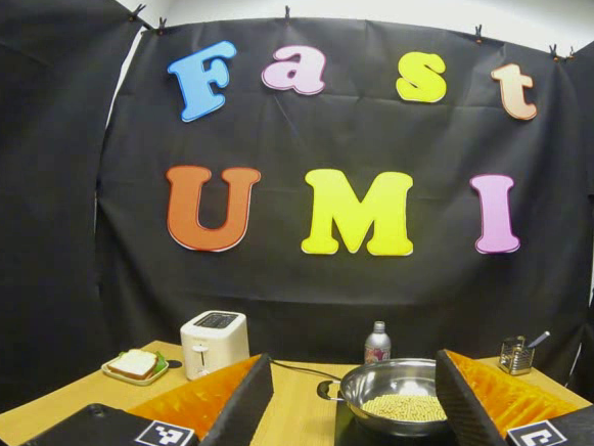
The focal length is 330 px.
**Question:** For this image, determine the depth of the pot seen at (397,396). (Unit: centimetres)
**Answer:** 59.1 cm.

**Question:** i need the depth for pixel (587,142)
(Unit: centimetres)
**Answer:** 87.6 cm.

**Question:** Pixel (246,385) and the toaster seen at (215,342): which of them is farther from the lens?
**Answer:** The toaster seen at (215,342).

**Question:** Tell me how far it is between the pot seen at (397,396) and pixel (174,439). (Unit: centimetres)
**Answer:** 68.0 cm.

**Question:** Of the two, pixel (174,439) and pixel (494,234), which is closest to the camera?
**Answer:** Pixel (174,439).

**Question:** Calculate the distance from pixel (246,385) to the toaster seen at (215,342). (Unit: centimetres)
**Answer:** 60.4 cm.

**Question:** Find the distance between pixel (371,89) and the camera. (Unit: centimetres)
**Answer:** 104.4 cm.

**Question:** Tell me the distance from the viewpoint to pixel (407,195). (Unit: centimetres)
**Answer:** 99.2 cm.

